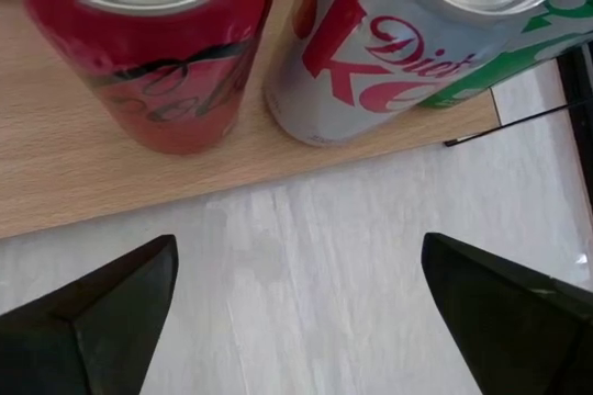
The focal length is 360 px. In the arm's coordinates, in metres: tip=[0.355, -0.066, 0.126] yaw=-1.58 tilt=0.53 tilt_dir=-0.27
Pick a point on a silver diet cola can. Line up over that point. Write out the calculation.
Silver diet cola can: pixel (367, 77)
Where the gripper would land: (255, 255)
Offset right in the image ≈ 0.020 m
Offset up in the image ≈ 0.058 m
Image right, in the arm's axes = (cos(yaw), sin(yaw)) = (cos(-1.58), sin(-1.58)) = (-0.009, -1.000)
Image up, in the arm's axes = (-sin(yaw), cos(yaw)) = (1.000, -0.009)
Move = offset right · image right + offset up · image up = 0.020 · (-0.009, -1.000) + 0.058 · (1.000, -0.009) = (0.058, -0.021) m
New position = tip + move = (0.355, -0.066) + (0.058, -0.021) = (0.413, -0.087) m
Distance to move = √(0.058² + (-0.021)²) = 0.062 m
Already lined up (within 0.02 m)? 0.062 ≥ 0.02, so no
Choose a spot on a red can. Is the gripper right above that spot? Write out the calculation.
Red can: pixel (164, 77)
Where the gripper would land: (255, 255)
Offset right in the image ≈ -0.041 m
Offset up in the image ≈ 0.047 m
Image right, in the arm's axes = (cos(yaw), sin(yaw)) = (cos(-1.58), sin(-1.58)) = (-0.009, -1.000)
Image up, in the arm's axes = (-sin(yaw), cos(yaw)) = (1.000, -0.009)
Move = offset right · image right + offset up · image up = -0.041 · (-0.009, -1.000) + 0.047 · (1.000, -0.009) = (0.047, 0.041) m
New position = tip + move = (0.355, -0.066) + (0.047, 0.041) = (0.402, -0.025) m
Distance to move = √(0.047² + 0.041²) = 0.062 m
Lined up (within 0.02 m)? 0.062 ≥ 0.02, so no
